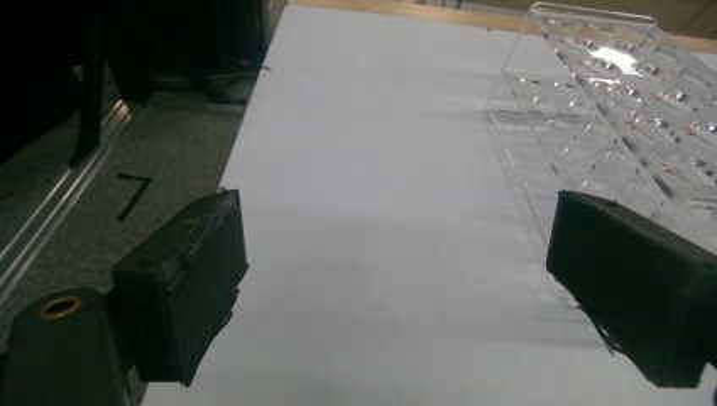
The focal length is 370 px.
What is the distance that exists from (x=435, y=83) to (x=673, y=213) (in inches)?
7.57

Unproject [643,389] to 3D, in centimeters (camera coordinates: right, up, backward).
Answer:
(11.2, -7.4, -14.3)

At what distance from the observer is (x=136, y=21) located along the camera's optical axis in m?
1.104

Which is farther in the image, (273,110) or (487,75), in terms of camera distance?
(487,75)

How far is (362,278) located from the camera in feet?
0.531

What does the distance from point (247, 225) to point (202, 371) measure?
66 millimetres

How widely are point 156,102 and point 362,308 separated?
141.1cm

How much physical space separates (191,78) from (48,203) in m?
0.574

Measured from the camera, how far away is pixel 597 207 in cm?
8.4

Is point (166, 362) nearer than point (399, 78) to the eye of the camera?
Yes

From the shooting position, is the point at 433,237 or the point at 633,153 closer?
the point at 633,153

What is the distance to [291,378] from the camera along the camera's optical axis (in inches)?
5.16

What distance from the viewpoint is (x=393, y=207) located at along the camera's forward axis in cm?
19.3

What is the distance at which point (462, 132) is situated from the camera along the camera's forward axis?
0.245 meters

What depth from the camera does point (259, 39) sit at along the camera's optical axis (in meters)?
1.350

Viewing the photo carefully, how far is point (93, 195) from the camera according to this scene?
3.261 ft

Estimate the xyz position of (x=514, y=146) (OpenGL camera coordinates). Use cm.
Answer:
(10.4, 3.7, -24.2)
